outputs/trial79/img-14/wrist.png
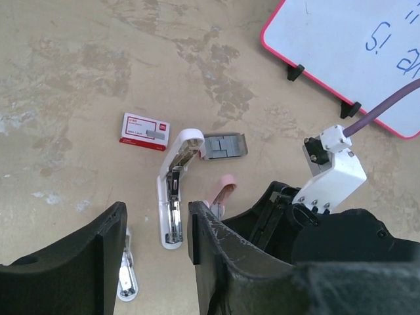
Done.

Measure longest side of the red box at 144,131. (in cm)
Roughly 6.8 centimetres at its longest.
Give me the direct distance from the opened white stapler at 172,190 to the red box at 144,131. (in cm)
My estimate is 9.5 centimetres.
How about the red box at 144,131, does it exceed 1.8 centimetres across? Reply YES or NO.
YES
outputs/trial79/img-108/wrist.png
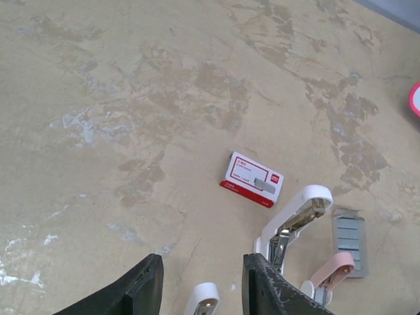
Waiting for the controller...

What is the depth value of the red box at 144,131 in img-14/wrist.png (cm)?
I'd estimate 40.3 centimetres.
